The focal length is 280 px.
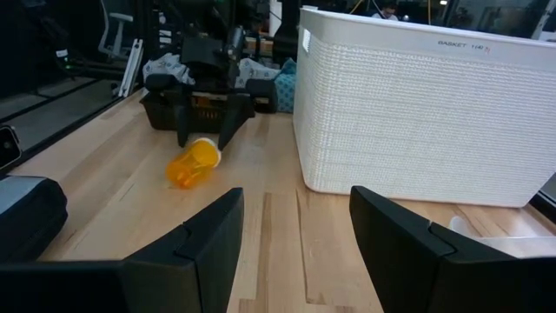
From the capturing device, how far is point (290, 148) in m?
0.503

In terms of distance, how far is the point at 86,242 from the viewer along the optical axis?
0.900 ft

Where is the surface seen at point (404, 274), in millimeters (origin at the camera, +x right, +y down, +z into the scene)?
(33, 30, 71)

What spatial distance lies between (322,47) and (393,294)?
253mm

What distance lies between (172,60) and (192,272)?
629 mm

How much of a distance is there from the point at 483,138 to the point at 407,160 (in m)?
0.092

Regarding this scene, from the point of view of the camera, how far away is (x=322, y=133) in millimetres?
335

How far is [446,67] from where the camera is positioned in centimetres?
29.3

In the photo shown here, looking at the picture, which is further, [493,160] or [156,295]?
[493,160]

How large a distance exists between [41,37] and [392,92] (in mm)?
807

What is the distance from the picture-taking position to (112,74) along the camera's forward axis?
72.2 centimetres

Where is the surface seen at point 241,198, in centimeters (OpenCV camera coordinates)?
(-1.2, 1.4, 9.7)

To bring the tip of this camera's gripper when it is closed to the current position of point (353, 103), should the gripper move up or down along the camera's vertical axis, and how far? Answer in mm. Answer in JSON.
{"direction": "up", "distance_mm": 77}

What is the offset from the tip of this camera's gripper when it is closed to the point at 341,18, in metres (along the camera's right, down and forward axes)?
(0.052, -0.148, 0.156)

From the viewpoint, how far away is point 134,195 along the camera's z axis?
34.3cm

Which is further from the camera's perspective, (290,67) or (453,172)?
(290,67)

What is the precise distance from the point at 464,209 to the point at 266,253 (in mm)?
298

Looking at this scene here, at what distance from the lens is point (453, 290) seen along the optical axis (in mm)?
55

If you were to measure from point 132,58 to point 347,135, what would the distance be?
1.847 ft

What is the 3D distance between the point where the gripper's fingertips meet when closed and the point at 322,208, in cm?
26.7

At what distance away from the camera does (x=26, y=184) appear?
242 mm

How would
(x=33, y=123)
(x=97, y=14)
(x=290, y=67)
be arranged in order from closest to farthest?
(x=290, y=67), (x=33, y=123), (x=97, y=14)

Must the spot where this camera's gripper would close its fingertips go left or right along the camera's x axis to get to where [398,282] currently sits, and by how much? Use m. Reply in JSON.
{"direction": "right", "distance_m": 0.022}

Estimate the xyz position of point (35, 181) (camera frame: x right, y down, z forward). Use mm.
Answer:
(-214, 22, 249)

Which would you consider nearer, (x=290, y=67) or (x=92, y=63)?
(x=290, y=67)

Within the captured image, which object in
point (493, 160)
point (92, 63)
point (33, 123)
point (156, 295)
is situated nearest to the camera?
point (156, 295)

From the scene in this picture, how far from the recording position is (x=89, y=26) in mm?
2738
